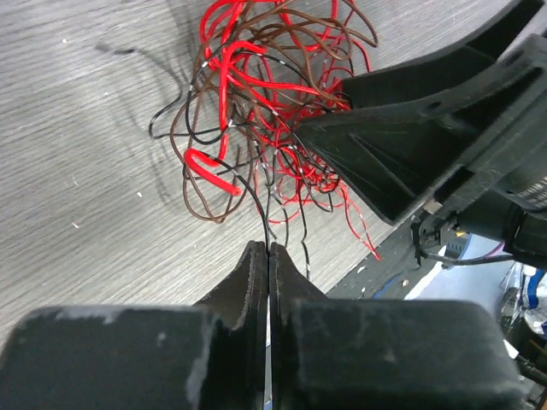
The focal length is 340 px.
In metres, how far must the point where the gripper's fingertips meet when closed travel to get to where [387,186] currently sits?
0.079

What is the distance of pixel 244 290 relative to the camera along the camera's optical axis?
8.7 cm

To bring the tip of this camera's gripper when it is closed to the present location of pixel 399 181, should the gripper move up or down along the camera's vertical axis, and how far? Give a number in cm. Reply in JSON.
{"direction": "up", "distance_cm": 3.2}

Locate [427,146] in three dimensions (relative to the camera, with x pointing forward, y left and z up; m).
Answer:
(0.158, -0.073, 0.029)

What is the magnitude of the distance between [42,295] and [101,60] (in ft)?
0.389

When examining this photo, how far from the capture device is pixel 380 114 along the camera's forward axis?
6.52 inches

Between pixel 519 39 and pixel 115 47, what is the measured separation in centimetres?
21.0

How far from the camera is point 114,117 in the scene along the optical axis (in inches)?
6.49

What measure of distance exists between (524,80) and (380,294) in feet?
0.973

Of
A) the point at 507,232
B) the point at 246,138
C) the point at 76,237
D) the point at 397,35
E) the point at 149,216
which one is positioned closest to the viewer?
the point at 76,237

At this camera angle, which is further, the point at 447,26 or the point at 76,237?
the point at 447,26

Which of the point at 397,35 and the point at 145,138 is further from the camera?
the point at 397,35

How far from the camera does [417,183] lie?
0.170 m

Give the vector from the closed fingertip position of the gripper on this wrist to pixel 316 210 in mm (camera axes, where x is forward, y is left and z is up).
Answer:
(127, -38, 15)

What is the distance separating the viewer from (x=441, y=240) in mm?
420

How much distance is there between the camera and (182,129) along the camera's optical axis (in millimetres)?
188

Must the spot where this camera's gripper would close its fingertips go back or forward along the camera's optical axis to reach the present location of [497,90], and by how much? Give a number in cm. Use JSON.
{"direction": "back", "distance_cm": 2.3}

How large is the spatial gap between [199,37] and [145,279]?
14.1cm

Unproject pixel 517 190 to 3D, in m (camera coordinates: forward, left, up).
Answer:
(0.166, -0.121, 0.008)

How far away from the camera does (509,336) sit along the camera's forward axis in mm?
753

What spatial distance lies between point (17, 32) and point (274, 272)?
0.142 meters

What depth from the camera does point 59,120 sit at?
5.95 inches

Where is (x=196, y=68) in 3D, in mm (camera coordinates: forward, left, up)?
(177, 41, 73)

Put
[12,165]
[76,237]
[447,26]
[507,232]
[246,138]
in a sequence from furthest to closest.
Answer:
[507,232] > [447,26] > [246,138] > [76,237] > [12,165]

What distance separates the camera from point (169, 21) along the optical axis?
0.168 meters

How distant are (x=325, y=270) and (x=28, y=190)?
23.0 cm
